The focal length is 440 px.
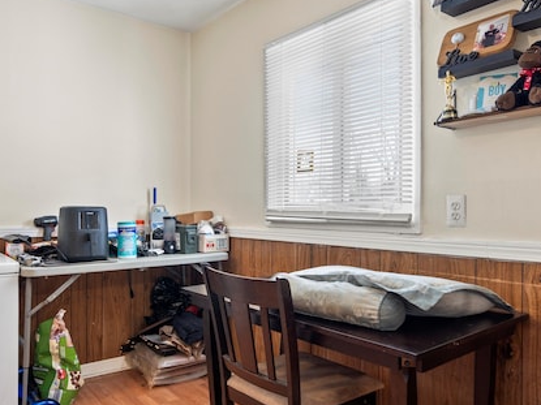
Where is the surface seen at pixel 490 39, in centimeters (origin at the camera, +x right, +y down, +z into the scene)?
(80, -59, 170)

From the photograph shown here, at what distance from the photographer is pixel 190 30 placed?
134 inches

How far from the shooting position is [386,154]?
2.12 m

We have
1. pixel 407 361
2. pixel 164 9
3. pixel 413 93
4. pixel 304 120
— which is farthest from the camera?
pixel 164 9

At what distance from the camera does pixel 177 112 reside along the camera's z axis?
3.39m

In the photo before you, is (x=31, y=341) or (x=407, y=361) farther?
(x=31, y=341)

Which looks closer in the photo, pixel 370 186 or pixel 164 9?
pixel 370 186

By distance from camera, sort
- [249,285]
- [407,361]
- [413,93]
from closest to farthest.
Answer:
[407,361], [249,285], [413,93]

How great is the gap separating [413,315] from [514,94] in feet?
2.74

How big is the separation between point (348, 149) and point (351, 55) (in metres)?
0.47

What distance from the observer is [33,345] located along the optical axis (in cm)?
259

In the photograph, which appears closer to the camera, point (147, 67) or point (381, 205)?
point (381, 205)

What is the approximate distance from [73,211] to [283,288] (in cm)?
146

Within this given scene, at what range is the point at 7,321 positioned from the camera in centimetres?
202

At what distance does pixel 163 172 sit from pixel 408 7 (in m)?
2.00

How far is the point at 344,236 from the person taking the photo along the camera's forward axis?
2.25 m

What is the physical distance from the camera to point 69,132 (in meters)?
2.81

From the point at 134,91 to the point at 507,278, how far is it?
101 inches

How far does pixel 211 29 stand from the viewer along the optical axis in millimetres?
3238

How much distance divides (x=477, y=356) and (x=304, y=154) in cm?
131

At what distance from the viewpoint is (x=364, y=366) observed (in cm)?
217

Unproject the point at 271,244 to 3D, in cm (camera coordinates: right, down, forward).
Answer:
(0, 25, 269)

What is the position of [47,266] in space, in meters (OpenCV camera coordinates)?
(-1.15, 0.33, 2.18)
